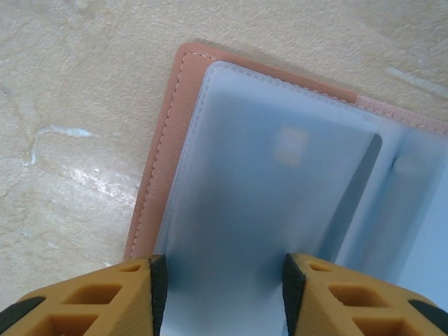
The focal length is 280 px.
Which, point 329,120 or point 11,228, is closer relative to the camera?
point 329,120

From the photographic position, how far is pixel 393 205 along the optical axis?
0.087 metres

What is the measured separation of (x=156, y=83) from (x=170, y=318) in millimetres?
83

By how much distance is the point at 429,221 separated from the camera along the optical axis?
8.5 cm

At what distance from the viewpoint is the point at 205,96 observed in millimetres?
84

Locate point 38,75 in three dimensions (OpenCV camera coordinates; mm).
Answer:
(-65, -32, 97)

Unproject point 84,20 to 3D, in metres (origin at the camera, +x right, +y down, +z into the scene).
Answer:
(-0.047, -0.049, 0.092)

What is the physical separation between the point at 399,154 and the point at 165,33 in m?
0.084

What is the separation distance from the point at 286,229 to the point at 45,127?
0.092m

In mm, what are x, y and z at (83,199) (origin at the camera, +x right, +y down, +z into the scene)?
(-53, 12, 104)

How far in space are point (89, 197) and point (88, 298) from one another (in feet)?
0.139

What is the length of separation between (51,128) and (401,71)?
12.1cm

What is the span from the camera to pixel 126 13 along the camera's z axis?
9.1cm

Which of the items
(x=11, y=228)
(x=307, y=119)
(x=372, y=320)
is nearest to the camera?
(x=372, y=320)

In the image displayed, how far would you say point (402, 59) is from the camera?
8.8 centimetres

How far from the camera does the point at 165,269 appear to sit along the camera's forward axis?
9.2cm

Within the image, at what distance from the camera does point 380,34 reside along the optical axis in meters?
0.087

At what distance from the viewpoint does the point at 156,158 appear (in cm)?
10.0

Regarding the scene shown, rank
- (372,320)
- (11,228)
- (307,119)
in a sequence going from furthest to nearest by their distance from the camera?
(11,228), (307,119), (372,320)

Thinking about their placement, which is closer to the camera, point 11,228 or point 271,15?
point 271,15

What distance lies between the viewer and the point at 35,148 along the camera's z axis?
10.2 cm
